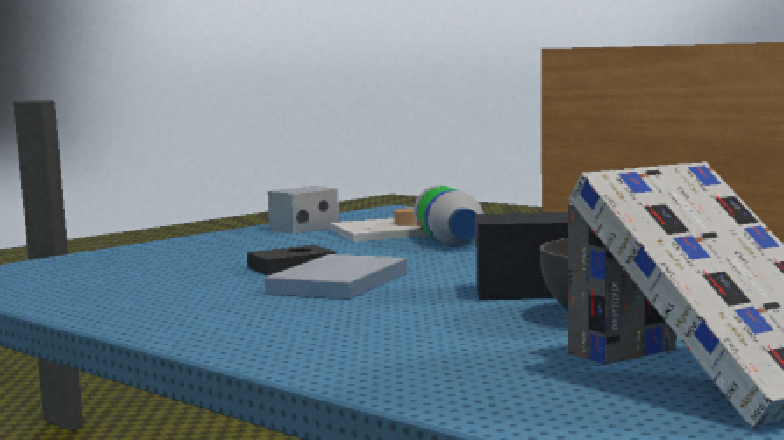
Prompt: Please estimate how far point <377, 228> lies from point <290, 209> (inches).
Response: about 4 inches

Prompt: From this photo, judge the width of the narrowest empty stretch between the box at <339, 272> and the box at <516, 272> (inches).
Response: about 3 inches

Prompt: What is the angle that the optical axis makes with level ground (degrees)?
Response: about 8 deg

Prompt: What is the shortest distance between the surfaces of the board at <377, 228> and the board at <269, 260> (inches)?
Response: about 4 inches

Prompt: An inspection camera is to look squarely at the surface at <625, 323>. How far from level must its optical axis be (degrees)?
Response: about 0 deg

